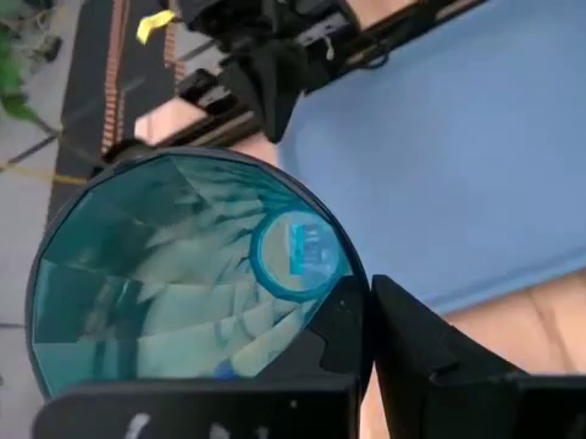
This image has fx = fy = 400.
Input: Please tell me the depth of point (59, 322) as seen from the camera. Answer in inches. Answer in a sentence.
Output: The estimated depth of point (59, 322) from the camera is 5.1 inches.
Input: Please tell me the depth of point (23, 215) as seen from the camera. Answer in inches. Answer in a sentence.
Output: The estimated depth of point (23, 215) from the camera is 107.0 inches.
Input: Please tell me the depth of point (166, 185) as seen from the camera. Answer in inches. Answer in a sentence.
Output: The estimated depth of point (166, 185) from the camera is 5.2 inches.
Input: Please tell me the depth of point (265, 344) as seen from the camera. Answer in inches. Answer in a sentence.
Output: The estimated depth of point (265, 344) from the camera is 5.6 inches.
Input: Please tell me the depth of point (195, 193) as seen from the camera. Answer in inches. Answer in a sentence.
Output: The estimated depth of point (195, 193) from the camera is 5.4 inches.
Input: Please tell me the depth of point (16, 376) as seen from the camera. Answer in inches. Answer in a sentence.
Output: The estimated depth of point (16, 376) from the camera is 85.5 inches.
